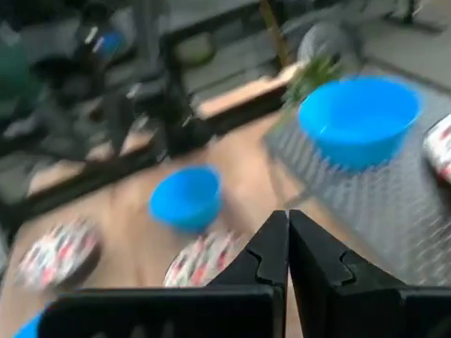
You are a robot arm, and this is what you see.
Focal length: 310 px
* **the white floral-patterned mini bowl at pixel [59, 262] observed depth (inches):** 19
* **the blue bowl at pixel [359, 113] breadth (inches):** 4
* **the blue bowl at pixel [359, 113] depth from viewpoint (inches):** 15
